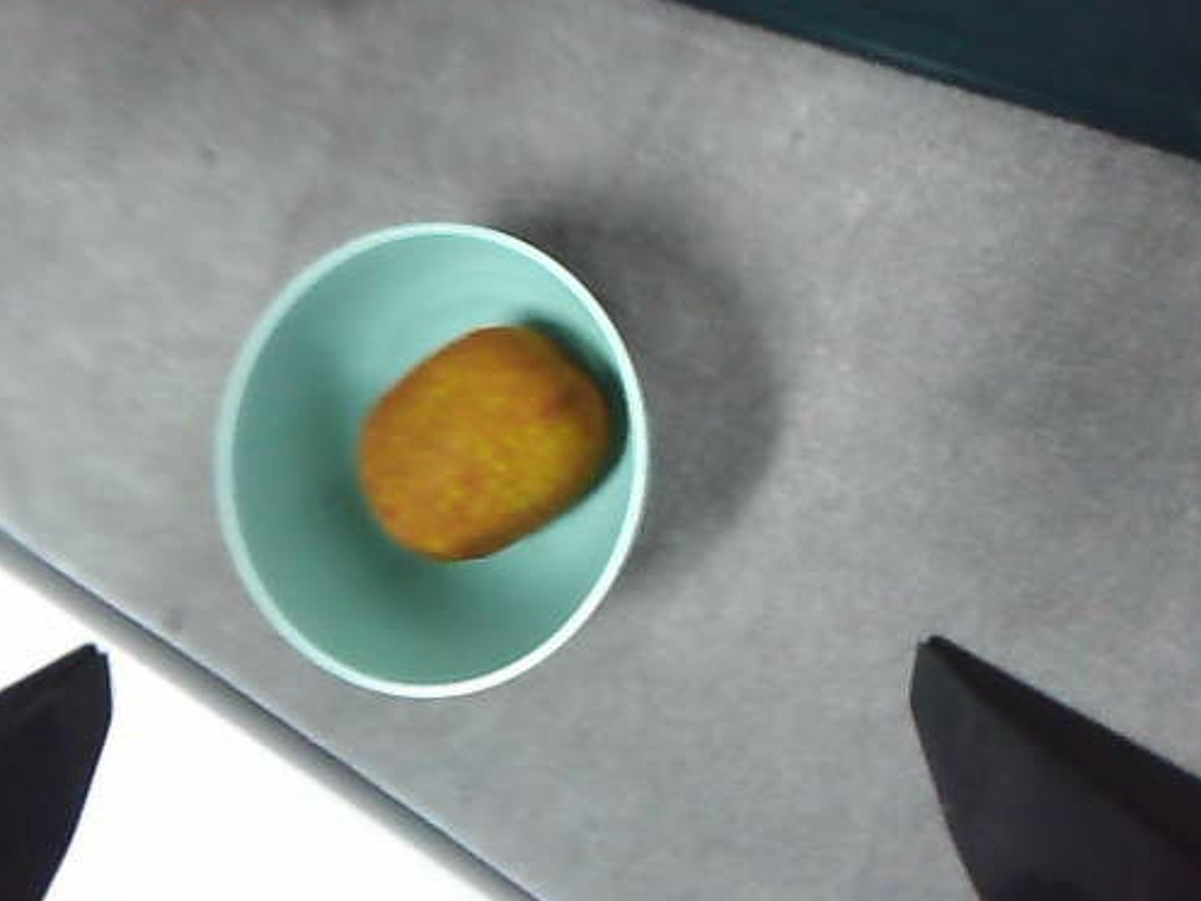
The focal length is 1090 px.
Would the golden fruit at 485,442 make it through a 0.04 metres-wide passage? No.
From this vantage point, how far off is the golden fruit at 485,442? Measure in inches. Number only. 11.0
